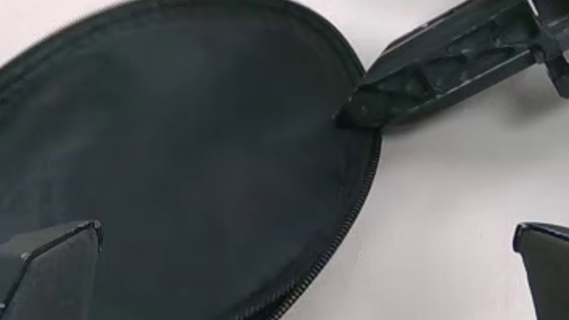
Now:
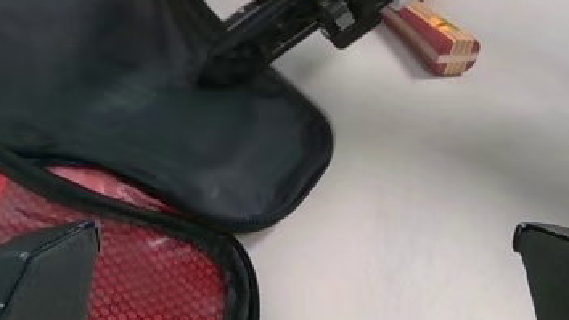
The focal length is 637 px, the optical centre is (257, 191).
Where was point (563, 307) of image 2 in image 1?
on the gripper
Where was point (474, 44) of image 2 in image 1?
out of view
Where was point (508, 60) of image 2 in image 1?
out of view
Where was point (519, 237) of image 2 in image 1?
on the gripper
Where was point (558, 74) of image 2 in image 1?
out of view
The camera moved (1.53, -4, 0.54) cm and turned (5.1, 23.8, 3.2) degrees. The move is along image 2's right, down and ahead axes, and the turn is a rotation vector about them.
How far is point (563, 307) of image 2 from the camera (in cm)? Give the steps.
Match in image 1: it moves with the camera, so can't triangulate
Depth ≈ 9.1 cm
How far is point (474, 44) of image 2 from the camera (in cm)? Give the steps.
Match in image 1: out of view, so can't triangulate
Depth ≈ 40.7 cm
